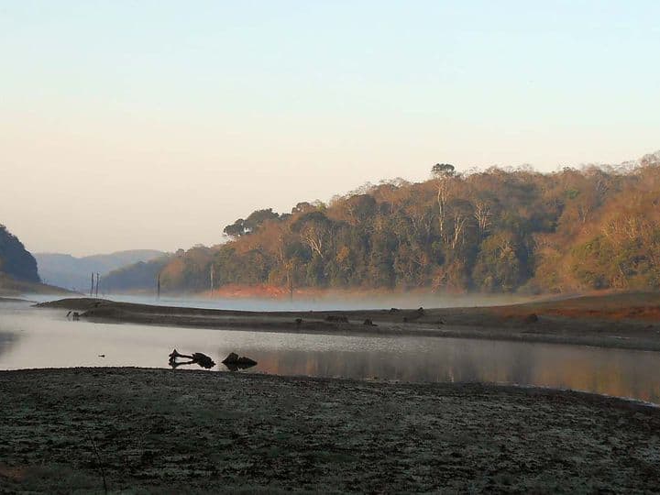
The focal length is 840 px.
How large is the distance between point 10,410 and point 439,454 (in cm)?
955

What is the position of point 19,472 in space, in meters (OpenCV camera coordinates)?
(-4.38, 3.18, 11.89)

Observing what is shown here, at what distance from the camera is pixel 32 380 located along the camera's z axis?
25.2m

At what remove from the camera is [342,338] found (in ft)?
183

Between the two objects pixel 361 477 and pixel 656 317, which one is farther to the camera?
pixel 656 317

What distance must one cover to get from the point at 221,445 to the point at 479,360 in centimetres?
2637

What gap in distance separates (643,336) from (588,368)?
19.8 m

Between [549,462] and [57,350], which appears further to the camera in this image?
[57,350]

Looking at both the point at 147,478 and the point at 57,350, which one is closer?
the point at 147,478

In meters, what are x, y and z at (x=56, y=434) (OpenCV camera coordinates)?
(-5.06, 3.47, 15.58)

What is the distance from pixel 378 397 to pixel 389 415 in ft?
11.4

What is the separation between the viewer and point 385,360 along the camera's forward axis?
3885 centimetres

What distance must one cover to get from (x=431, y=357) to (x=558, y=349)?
950 cm

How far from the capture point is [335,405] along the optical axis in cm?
2136

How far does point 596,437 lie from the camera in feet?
59.3

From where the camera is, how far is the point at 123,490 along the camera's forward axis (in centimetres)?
1132

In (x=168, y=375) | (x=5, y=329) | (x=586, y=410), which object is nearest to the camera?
(x=586, y=410)

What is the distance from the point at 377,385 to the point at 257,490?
49.9ft

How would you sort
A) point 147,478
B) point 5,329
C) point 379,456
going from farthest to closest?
point 5,329, point 379,456, point 147,478

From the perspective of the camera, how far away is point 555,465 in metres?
14.9

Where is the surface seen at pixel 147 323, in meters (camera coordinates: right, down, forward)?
(-16.71, 6.91, 77.01)

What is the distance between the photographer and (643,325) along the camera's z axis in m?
58.1

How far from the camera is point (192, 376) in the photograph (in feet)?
92.5
